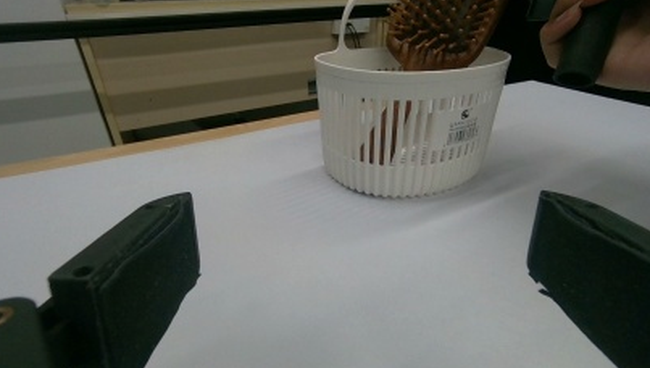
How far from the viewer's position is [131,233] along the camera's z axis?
0.223ft

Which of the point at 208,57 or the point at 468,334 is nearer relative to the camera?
the point at 468,334

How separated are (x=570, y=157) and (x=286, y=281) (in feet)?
1.02

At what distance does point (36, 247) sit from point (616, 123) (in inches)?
23.39

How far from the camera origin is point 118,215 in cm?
27.4

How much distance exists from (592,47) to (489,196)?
0.12 meters

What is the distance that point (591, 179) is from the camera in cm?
30.4

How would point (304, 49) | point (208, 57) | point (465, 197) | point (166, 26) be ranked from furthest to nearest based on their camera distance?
point (304, 49) → point (208, 57) → point (166, 26) → point (465, 197)

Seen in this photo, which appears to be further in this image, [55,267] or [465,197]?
[465,197]

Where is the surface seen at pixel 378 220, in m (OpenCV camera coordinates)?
(0.039, 0.027, 0.260)

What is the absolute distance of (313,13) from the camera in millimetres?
1095

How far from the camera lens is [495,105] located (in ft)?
0.92

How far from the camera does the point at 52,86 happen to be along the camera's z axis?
1.11m

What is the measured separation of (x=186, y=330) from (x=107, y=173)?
22.7cm

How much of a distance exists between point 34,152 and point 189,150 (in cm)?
113.3

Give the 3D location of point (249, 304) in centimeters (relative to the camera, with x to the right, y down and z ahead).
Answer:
(-4.2, 6.7, 19.4)

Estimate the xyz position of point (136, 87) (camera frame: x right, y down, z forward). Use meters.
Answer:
(-0.674, -0.343, 1.243)

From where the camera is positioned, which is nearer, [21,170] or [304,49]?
[21,170]

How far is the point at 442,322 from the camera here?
7.08 inches

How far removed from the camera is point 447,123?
250 mm

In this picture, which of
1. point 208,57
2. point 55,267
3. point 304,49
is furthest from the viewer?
point 304,49

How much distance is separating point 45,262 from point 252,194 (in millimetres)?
146

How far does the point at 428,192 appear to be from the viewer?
280 millimetres
